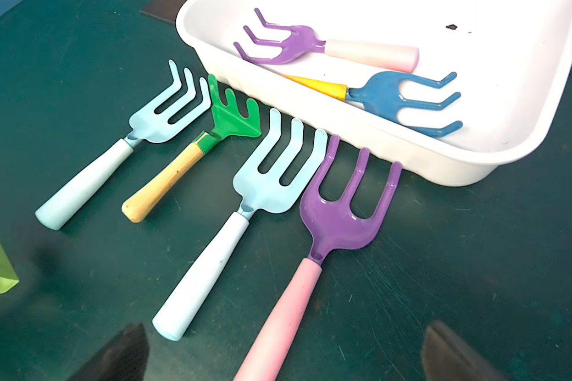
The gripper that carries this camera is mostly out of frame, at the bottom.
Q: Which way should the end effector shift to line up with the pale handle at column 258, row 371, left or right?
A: Should be left.
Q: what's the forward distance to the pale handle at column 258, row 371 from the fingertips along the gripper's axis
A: Approximately 7.6 cm.
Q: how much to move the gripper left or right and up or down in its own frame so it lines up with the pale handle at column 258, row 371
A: Go 1.3 cm to the left and 12.4 cm down.
